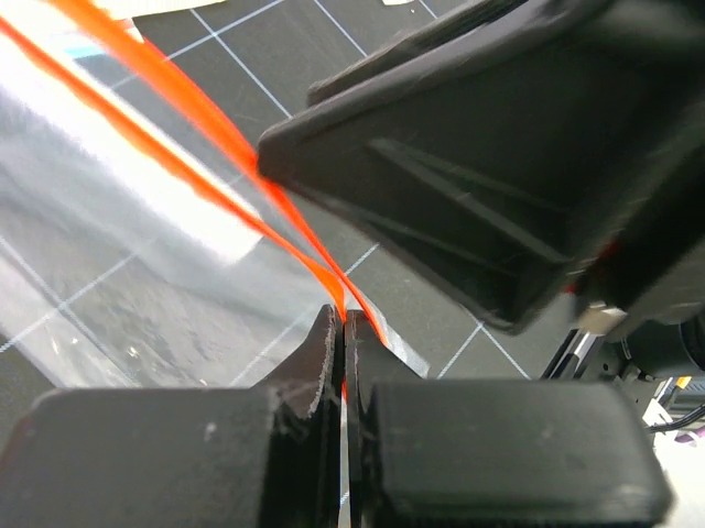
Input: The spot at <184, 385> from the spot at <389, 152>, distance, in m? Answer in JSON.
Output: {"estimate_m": 0.237}
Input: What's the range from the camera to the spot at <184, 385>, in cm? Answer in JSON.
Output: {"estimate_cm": 27.6}
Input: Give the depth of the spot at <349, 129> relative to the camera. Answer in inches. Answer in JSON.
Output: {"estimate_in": 3.8}
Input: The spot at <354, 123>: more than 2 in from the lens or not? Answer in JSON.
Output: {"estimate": true}
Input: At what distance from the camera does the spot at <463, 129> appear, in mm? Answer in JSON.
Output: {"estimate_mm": 86}
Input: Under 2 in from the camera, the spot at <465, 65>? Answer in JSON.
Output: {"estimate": false}
